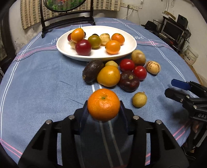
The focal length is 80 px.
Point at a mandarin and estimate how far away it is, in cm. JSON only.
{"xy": [103, 104], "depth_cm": 9.1}
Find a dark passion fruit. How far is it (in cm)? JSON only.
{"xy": [129, 81], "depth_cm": 13.3}
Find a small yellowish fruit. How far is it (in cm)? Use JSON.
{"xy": [139, 99], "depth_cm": 11.3}
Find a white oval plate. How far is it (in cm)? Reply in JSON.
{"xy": [64, 47], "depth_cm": 20.8}
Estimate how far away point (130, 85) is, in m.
0.131
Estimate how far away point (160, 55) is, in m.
0.249
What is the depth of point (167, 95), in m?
0.109
